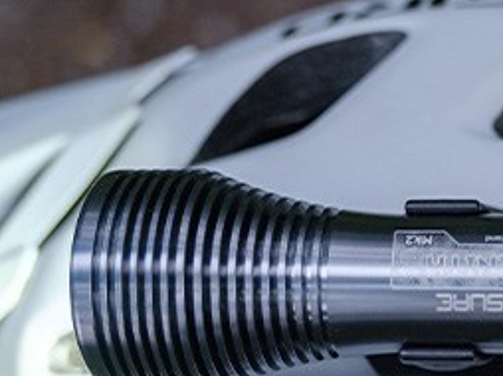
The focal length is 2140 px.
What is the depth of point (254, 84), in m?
0.425
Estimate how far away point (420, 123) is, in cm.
39.7
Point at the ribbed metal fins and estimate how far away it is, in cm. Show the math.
Position in the image: (201, 282)
Endpoints: (76, 252), (319, 301)
Span in the image = sqrt((319 - 76)^2 + (301 - 252)^2) = 248 px
Physical span ≈ 4.0 cm
Depth = focal length * physical span / span in the image = 2140 * 4.0 / 248 = 34.5 cm
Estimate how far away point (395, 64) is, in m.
0.411
